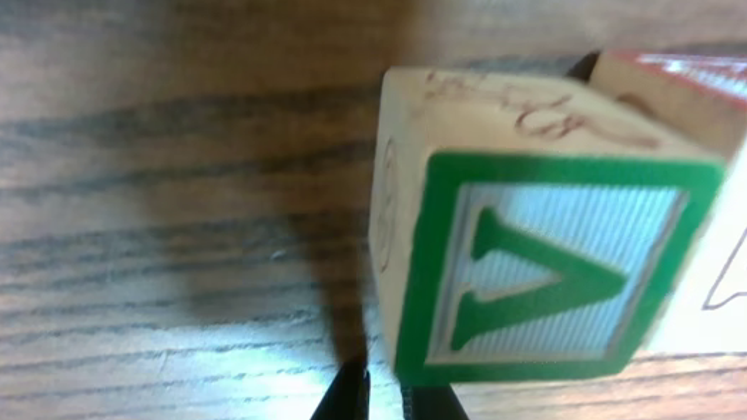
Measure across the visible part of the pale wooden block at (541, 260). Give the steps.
True size: about 3.9 cm
Endpoints: (532, 378), (555, 79)
Size in pixels = sqrt((555 - 532)^2 + (378 - 79)^2) = 300 px
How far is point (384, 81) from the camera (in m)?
0.065
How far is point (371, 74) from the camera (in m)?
0.064
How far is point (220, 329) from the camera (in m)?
0.084
